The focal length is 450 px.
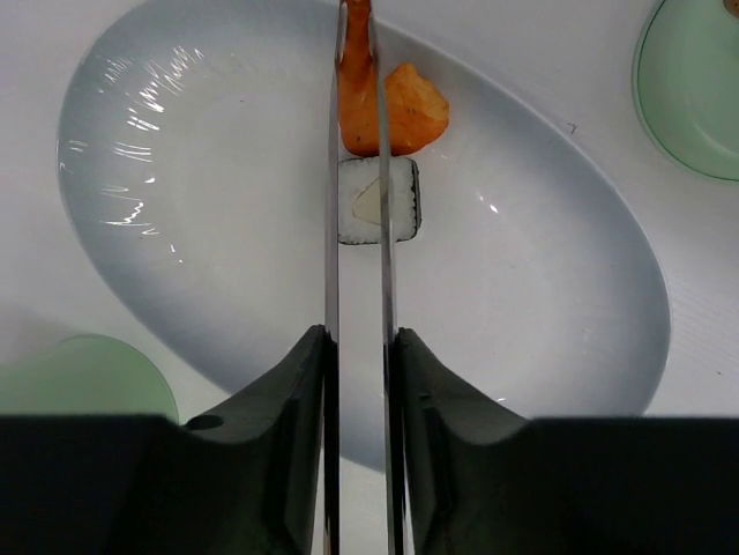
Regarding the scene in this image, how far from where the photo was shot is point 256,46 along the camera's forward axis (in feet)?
0.711

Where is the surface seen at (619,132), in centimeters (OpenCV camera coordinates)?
(12.2, -7.4, 22.0)

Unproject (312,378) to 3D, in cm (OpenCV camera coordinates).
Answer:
(-1.3, 2.2, 10.2)

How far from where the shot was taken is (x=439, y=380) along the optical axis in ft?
0.321

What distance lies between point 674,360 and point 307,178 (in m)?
0.216

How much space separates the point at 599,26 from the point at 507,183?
3.38 inches

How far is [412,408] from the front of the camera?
9.5 cm

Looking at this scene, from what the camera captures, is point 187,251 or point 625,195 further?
point 187,251

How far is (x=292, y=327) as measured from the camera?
0.824 feet

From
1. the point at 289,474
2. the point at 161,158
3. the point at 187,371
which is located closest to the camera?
the point at 289,474

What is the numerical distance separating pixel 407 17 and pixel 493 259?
129 millimetres

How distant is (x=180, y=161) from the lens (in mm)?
238

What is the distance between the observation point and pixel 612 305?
0.708ft

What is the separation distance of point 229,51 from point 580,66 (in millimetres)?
171

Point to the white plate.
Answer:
(543, 347)

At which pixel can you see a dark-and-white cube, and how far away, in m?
(373,199), 0.212 m

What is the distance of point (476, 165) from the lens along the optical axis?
0.222 metres

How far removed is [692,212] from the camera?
22.2 cm

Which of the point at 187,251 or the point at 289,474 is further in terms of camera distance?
the point at 187,251
